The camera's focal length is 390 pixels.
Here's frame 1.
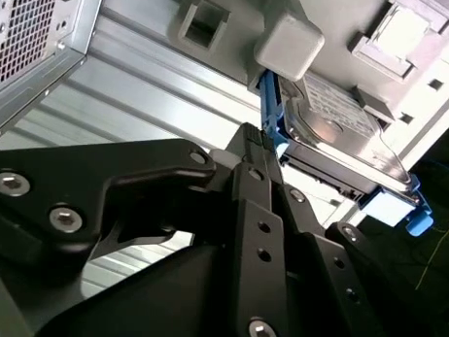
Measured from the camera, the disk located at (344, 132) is 0.254 m away.
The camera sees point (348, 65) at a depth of 0.340 m.
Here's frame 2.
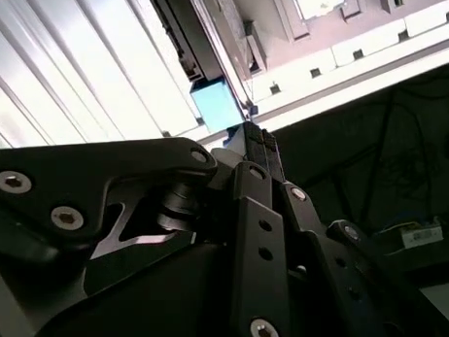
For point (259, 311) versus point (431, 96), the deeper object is point (431, 96).
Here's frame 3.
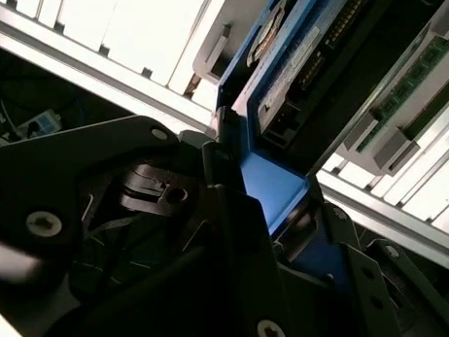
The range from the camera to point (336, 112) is 0.125 m.
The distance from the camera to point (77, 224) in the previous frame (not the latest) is 0.073 m.
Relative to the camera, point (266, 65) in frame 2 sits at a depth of 0.327 m.
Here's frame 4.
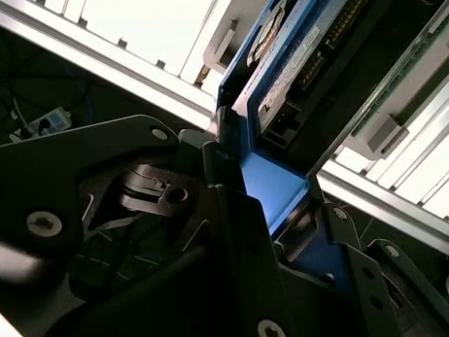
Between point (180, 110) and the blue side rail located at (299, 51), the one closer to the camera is the blue side rail located at (299, 51).
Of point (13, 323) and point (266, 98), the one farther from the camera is point (266, 98).
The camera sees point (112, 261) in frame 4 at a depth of 1.537 m.
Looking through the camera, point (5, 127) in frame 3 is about 1.285 m away.
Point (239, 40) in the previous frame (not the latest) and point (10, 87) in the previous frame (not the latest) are 1.156 m apart.
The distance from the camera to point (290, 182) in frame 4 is 0.131 m.
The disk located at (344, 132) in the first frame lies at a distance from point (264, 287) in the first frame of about 0.198 m.
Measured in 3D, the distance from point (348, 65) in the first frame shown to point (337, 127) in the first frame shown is 0.112 m.
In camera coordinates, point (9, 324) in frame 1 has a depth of 0.066 m.
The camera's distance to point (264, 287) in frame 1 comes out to 0.076 m.
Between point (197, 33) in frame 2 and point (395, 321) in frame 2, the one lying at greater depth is point (197, 33) in frame 2.
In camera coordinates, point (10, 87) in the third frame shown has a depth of 1.220 m.
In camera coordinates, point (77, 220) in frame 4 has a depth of 0.073 m.
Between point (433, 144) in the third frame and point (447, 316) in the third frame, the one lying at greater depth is point (433, 144) in the third frame.
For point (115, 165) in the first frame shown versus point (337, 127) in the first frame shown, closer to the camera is point (115, 165) in the first frame shown.
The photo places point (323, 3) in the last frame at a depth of 0.130 m.
